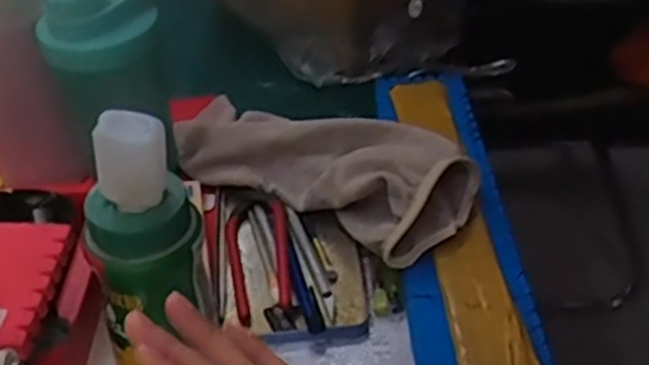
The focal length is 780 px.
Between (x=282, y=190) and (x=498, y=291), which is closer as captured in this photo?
(x=498, y=291)

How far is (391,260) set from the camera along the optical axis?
20.33 inches

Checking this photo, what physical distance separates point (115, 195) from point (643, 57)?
689 millimetres

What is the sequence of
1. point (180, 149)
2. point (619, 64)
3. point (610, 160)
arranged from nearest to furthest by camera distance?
point (180, 149)
point (619, 64)
point (610, 160)

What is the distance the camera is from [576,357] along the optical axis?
1.221 metres

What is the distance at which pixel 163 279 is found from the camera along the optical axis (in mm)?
417

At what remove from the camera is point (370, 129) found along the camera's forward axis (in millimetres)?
586

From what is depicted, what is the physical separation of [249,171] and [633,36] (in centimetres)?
49.2

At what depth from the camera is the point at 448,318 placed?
48.8cm

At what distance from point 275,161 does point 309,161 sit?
1.06 inches

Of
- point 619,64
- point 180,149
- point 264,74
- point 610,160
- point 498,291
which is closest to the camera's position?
point 498,291

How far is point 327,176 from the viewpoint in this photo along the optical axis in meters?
0.563

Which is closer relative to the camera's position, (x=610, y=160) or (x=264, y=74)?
(x=264, y=74)

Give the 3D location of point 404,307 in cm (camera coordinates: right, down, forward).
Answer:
(5.3, 8.3, 51.7)

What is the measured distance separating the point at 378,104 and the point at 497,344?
27.0 centimetres

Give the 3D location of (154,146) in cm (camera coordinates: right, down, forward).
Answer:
(-8.3, -1.7, 37.7)

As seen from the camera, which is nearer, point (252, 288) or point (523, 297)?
point (523, 297)

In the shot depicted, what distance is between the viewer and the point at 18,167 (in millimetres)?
613

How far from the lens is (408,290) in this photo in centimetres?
50.6

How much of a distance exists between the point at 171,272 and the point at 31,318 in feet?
0.247

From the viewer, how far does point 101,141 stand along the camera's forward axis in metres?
0.371

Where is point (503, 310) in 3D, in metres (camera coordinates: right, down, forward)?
(0.110, 0.078, 0.479)

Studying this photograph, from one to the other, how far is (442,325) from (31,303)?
244 mm
